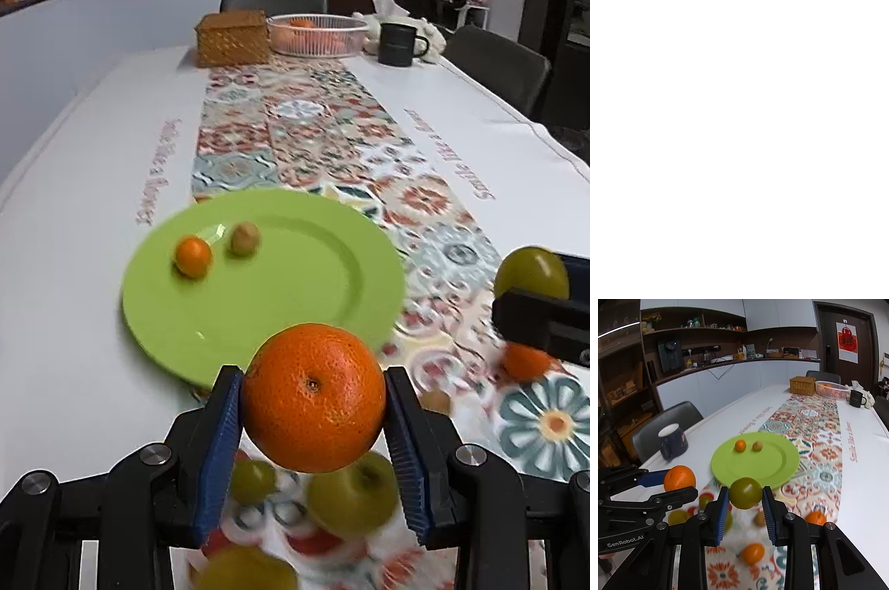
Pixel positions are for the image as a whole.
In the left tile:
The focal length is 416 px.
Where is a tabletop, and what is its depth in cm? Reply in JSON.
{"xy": [60, 191], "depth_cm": 44.0}
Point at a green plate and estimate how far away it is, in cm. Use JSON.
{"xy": [356, 286], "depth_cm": 32.2}
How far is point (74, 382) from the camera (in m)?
0.256
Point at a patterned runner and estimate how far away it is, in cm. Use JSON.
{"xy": [317, 138], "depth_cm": 53.6}
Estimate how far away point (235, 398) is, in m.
0.104
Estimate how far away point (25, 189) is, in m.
0.447
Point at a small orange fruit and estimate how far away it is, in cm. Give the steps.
Position in the image: (192, 256)
Edges: (185, 278), (199, 237)
Size in the image = √((199 - 185)² + (278 - 237)²) = 43 px
Real size ≈ 3.3 cm
Depth = focal length × real size / size in the image = 416 × 3.3 / 43 = 31.9 cm
